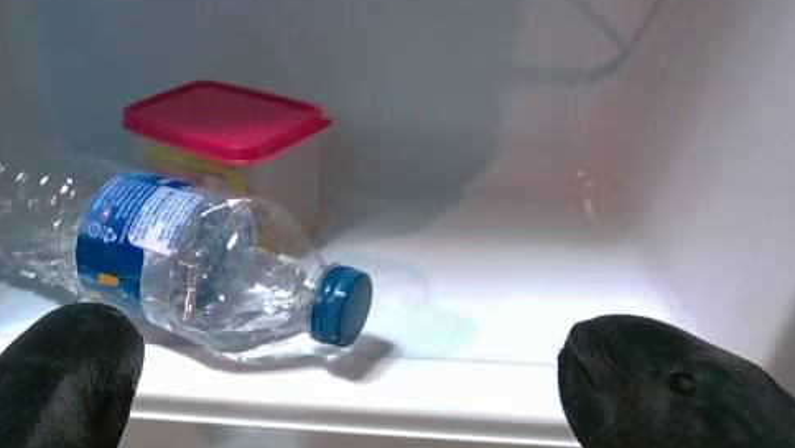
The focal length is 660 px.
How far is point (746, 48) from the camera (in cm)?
21.9
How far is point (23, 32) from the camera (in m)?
0.357
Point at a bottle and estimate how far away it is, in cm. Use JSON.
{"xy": [223, 270], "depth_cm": 25.1}
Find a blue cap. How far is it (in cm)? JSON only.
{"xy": [346, 290], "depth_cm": 23.3}
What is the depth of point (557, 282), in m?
0.291
